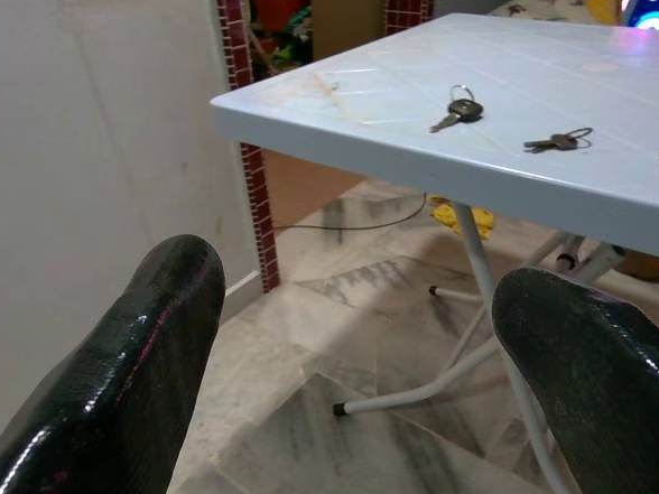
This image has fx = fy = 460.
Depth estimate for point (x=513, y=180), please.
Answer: 38.5 cm
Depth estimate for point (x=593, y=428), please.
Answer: 7.2 cm
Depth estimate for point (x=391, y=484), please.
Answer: 89.7 cm
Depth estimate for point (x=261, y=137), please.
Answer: 55.1 cm
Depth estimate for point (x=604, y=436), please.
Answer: 7.0 cm
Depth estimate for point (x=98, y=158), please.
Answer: 89.9 cm
